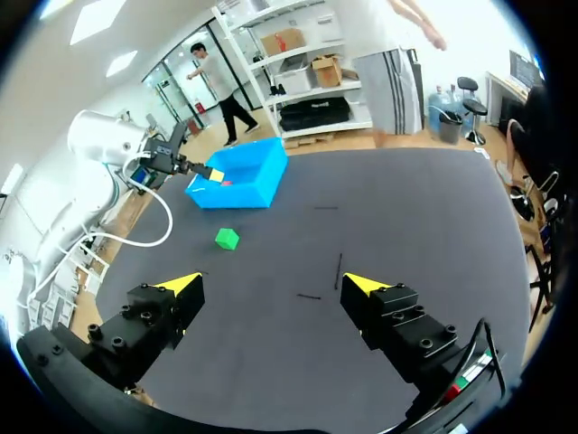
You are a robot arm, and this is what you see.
How far off is the green cube seen at (227, 239) from whoever took this picture? Tell me briefly.
Answer: About 13.8 inches.
What's the 3D distance the spot at pixel (236, 196) to the green cube seen at (227, 239)? Tell me briefly.
Answer: Estimated: 3.8 inches.
Need the camera-distance difference: the spot at pixel (236, 196) minus the spot at pixel (341, 345). Answer in a sentence.
Answer: The spot at pixel (236, 196) is 8.3 inches farther back.
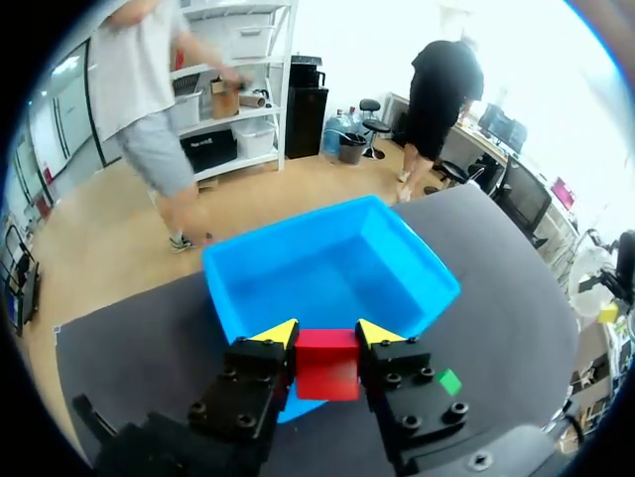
How far off is the red cube seen at (327, 362) from whoever took this picture? Tell me briefly.
Answer: About 3.4 inches.
What's the 3D distance the red cube seen at (327, 362) to the blue plastic box seen at (259, 264)? Tell me briefly.
Answer: Estimated: 6.6 inches.
